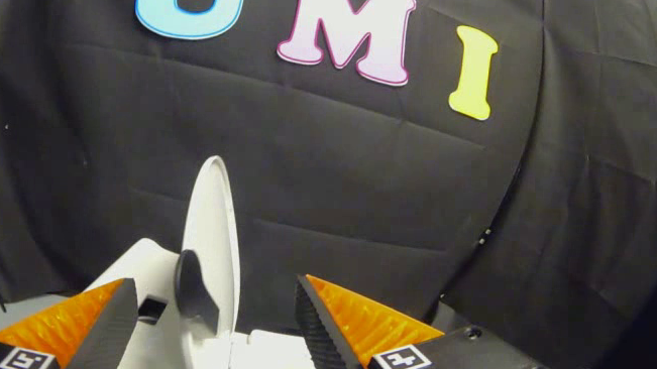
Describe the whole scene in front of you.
A dark, creased sheet of material fills most of the view, with large colourful letters along the top, including a pink and white M and a yellow I. Below it stands a white object with a tall, thin, rounded upright part and a dark patch near its base. Two gripper fingers with orange pads and black-and-white markers reach in from the bottom edge.
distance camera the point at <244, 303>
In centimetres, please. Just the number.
104.8
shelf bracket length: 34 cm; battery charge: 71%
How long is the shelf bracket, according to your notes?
34 cm
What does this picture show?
It shows a gripper with orange-padded fingers near a white upright object, in front of a black backdrop decorated with colourful letters.
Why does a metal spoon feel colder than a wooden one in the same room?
Metal conducts heat away from your hand faster than wood does.
